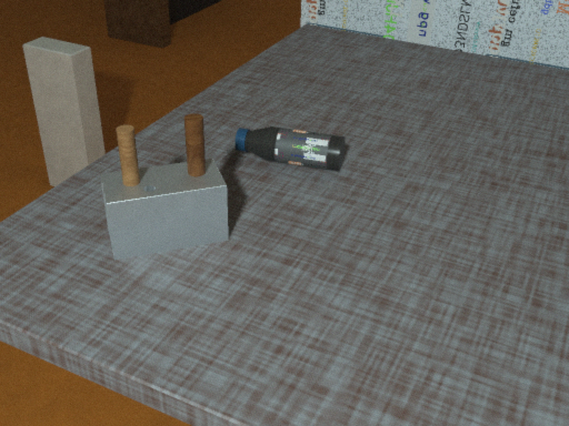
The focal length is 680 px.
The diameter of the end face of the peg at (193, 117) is 2 centimetres.
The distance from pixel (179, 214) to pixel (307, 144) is 22 centimetres.
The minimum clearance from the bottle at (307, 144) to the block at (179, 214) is 12 centimetres.
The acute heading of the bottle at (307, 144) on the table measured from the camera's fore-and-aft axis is 76 degrees.
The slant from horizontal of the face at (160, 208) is 90 degrees.
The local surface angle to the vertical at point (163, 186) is 90 degrees.
